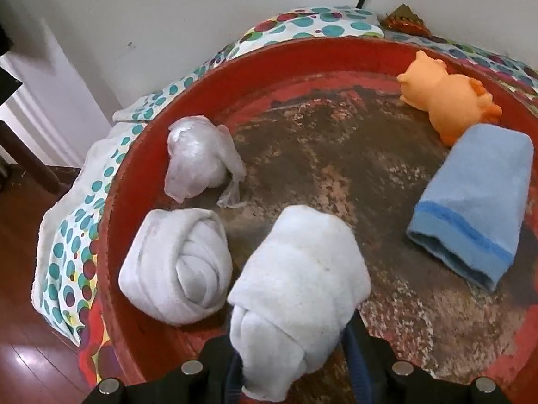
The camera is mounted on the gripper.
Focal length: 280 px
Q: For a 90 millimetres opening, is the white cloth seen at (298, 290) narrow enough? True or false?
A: true
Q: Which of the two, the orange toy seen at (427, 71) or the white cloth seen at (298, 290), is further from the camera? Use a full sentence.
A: For the orange toy seen at (427, 71) versus the white cloth seen at (298, 290), the deeper object is the orange toy.
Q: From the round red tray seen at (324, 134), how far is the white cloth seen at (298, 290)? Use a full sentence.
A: The white cloth seen at (298, 290) lies at a distance from the round red tray seen at (324, 134) of about 146 millimetres.
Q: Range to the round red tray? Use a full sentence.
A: The z-distance from the camera to the round red tray is 202 millimetres.
